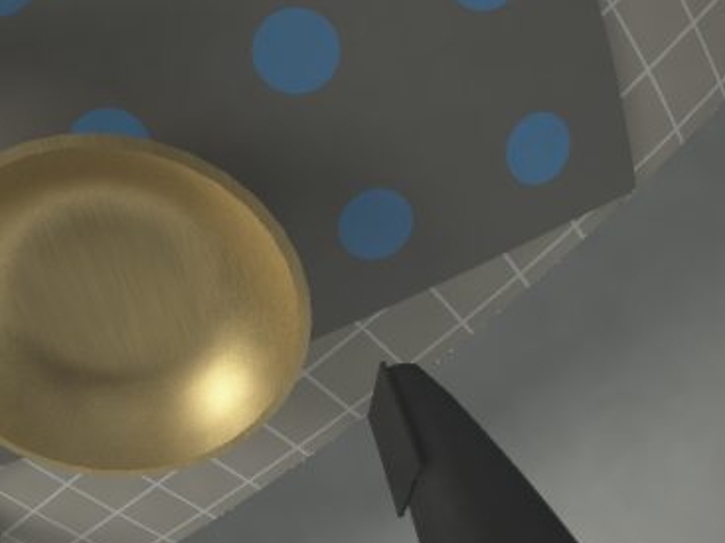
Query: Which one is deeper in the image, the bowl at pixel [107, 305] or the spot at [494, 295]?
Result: the spot at [494, 295]
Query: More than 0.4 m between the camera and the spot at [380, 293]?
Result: no
